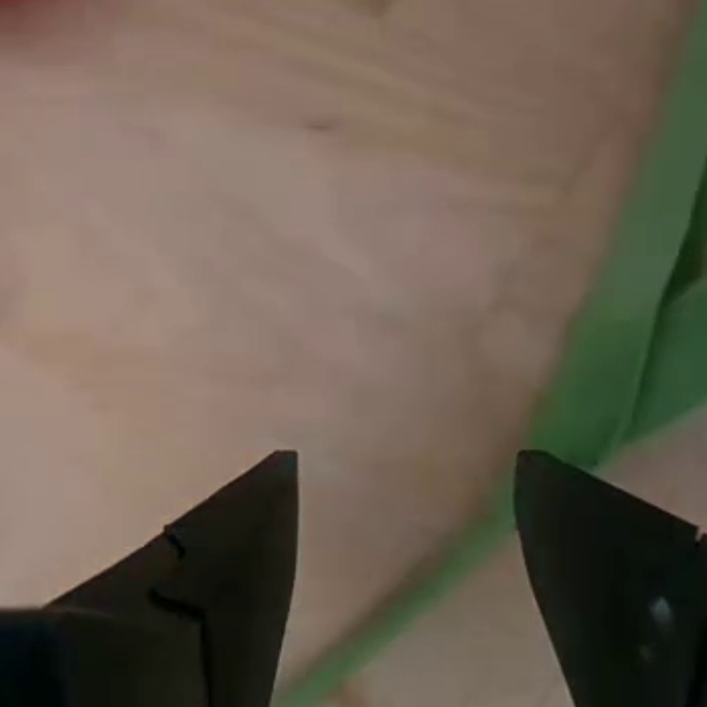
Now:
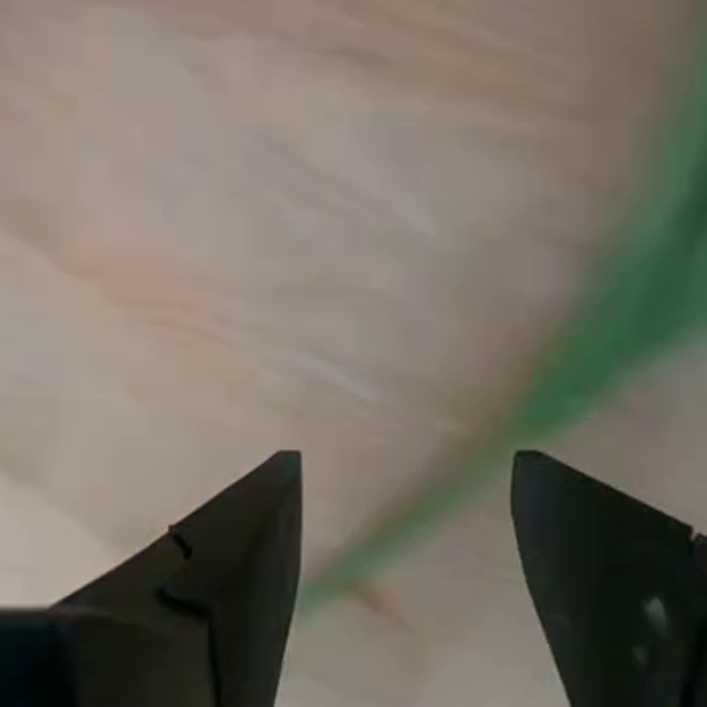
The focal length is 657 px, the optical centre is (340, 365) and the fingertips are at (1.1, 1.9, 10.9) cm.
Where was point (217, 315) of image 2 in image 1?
[178, 398]
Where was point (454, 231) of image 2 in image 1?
[427, 308]
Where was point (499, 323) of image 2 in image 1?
[476, 404]
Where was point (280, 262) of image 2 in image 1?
[243, 341]
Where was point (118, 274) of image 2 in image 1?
[70, 357]
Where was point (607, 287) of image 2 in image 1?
[588, 358]
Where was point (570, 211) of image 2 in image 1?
[546, 284]
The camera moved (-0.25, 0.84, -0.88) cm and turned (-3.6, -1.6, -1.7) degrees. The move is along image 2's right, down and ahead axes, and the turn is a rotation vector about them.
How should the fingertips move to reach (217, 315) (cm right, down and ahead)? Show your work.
Match in image 1: (178, 398)
Lens distortion: small
Without the rotation = (178, 398) rotated by (3.6, 1.6, 1.7) degrees = (197, 352)
Disparity in y = 352 - 315 = 37 px
Pixels from centre = 352 - 365 = -13 px
Depth = (focal length × move down - pixels from centre × move ahead) / disparity = (657 × 0.84 - (-13) × (-0.88)) / 37 = (551.88 - 11.44) / 37 = 540.44 / 37 = 14.6 cm
Right of the camera = (x - centre x) × depth / focal length = (217 - 340) × 14.6 / 657 = -2.7 cm
Down from the camera = (y - centre y) × depth / focal length = (315 - 365) × 14.6 / 657 = -1.1 cm
From the fingertips = (right, down, depth) - fingertips = (-2.7, -1.1, 14.6) - (1.1, 1.9, 10.9) = (-3.8, -3.0, 3.7) cm
Would the fingertips close on that exact spot? no
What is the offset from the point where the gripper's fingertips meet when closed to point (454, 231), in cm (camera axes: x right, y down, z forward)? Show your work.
Match in image 1: (427, 308)
Lens distortion: small
Without the rotation = (427, 308) rotated by (3.6, 1.6, 1.7) degrees = (449, 269)
Disparity in y = 269 - 231 = 38 px
Pixels from centre = 269 - 365 = -96 px
Depth = (focal length × move down - pixels from centre × move ahead) / disparity = (657 × 0.84 - (-96) × (-0.88)) / 38 = (551.88 - 84.48) / 38 = 467.4 / 38 = 12.3 cm
Right of the camera = (x - centre x) × depth / focal length = (454 - 340) × 12.3 / 657 = 2.1 cm
Down from the camera = (y - centre y) × depth / focal length = (231 - 365) × 12.3 / 657 = -2.5 cm
From the fingertips = (right, down, depth) - fingertips = (2.1, -2.5, 12.3) - (1.1, 1.9, 10.9) = (1.0, -4.4, 1.4) cm
Would the fingertips close on that exact spot? no
